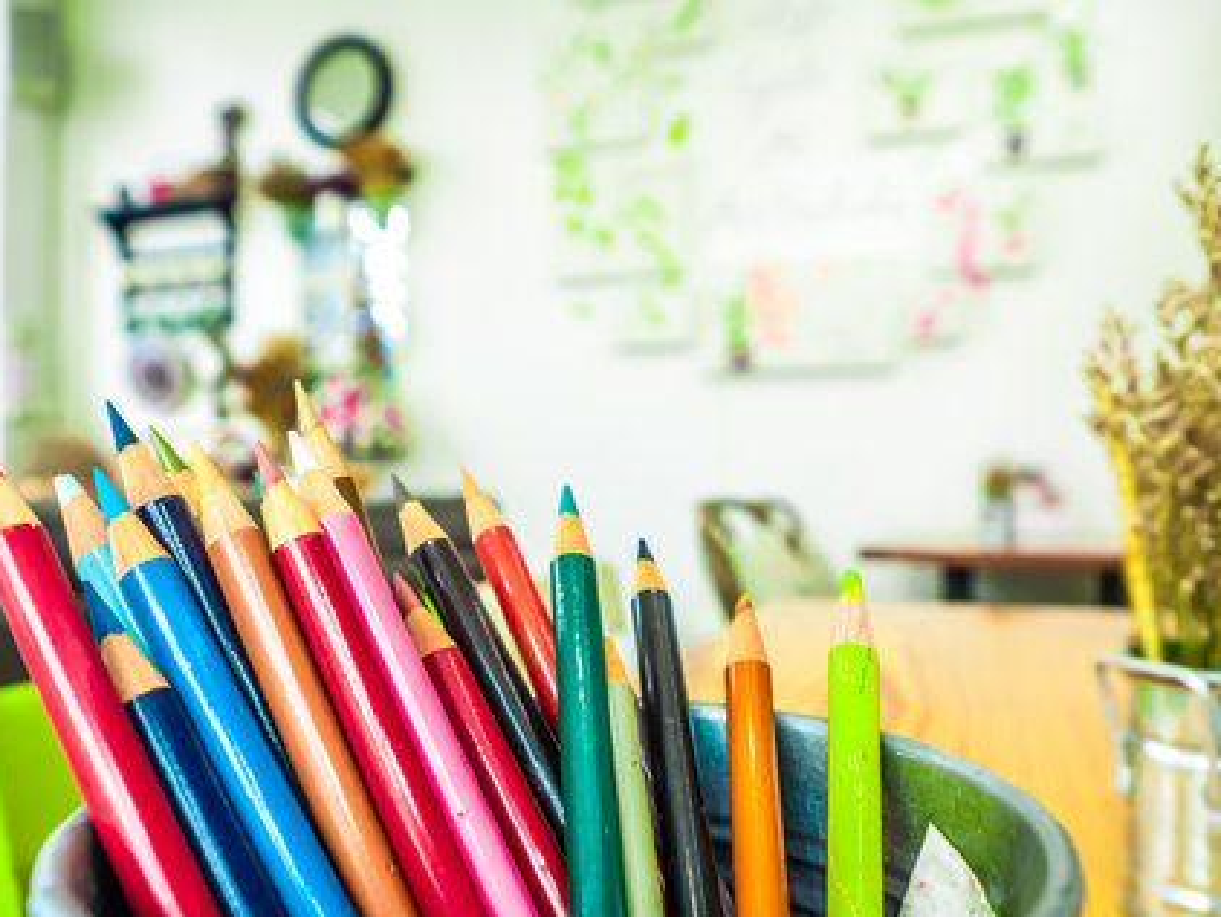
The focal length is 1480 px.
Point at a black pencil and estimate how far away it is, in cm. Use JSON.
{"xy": [684, 814], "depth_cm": 21.1}
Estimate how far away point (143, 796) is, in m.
0.18
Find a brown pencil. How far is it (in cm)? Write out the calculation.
Location: (331, 458)
Edge pixels: (293, 386), (380, 562)
Apparent size = √((380 − 293)² + (562 − 386)²) = 196 px
Actual size ≈ 3.1 cm
Distance from the camera = focal length × actual size / apparent size = 1480 × 3.1 / 196 = 23.4 cm
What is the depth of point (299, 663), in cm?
19.7
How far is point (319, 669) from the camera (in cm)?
20.2
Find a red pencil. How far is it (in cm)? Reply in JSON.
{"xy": [99, 739], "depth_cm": 18.2}
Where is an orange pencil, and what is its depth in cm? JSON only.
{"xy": [756, 828], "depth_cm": 21.3}
